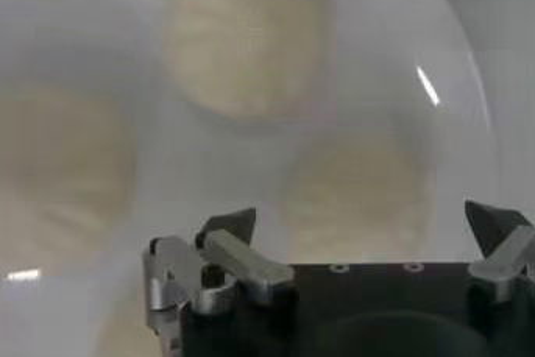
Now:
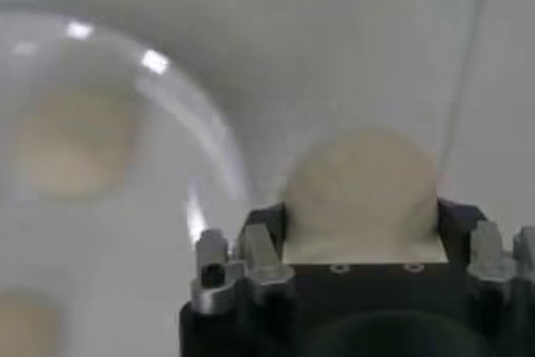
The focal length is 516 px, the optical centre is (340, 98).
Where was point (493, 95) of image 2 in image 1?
out of view
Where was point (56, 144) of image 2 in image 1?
[218, 50]
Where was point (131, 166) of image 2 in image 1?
[318, 74]
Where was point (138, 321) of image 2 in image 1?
hidden
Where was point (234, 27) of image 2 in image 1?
out of view
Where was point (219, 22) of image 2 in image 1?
out of view
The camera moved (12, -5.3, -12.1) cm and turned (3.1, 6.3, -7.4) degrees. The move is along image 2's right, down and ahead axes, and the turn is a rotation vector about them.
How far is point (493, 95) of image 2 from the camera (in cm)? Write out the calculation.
Same point in image 1: out of view, so can't triangulate
Depth ~ 57.2 cm
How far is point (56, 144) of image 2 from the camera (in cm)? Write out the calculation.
Same point in image 1: (218, 50)
Lens distortion: small
With the camera's turn undone = (218, 50) rotated by (-3.1, -6.3, 7.4) degrees = (163, 57)
Disparity in x = 163 - 56 = 107 px
Pixels from centre = 163 - 340 = -177 px
Depth = (focal length * move right - pixels from centre * move ahead) / disparity = (516 * 12 - (-177) * (-12.1)) / 107 = (6192 - 2141.7) / 107 = 4050.3 / 107 = 37.9 cm
